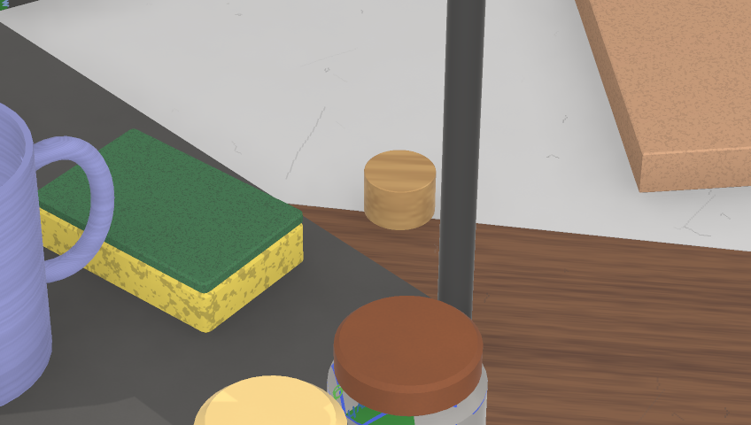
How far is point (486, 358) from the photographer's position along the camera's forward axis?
3.436 feet

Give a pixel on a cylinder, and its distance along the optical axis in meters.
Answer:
(399, 189), 1.106 meters

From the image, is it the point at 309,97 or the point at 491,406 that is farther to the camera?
the point at 309,97

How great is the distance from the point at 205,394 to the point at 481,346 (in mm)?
164

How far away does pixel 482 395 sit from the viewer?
889 millimetres

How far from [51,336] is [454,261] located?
6.98 inches

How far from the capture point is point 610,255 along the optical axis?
110.6 centimetres

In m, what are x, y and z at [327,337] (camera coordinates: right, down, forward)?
(-0.021, 0.054, 1.032)

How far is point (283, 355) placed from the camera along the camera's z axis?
1.02m

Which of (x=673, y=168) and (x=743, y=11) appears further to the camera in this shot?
(x=743, y=11)

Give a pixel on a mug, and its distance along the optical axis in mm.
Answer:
(26, 246), 967 mm

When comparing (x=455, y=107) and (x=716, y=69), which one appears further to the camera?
(x=716, y=69)

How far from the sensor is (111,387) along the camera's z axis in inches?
39.56

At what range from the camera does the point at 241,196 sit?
1.06 meters

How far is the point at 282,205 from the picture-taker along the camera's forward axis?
105.8 cm

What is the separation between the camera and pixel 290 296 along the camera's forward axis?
1054mm

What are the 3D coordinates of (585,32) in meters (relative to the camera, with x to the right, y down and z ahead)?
(0.111, -0.095, 1.254)

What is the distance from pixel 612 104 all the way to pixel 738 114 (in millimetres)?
70

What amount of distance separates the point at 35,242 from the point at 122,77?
25.6cm
